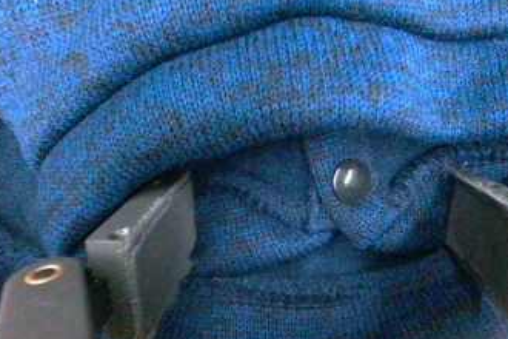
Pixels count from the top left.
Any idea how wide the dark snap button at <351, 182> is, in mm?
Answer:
Probably around 10 mm.
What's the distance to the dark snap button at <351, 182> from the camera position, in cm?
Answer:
About 8.8 cm.
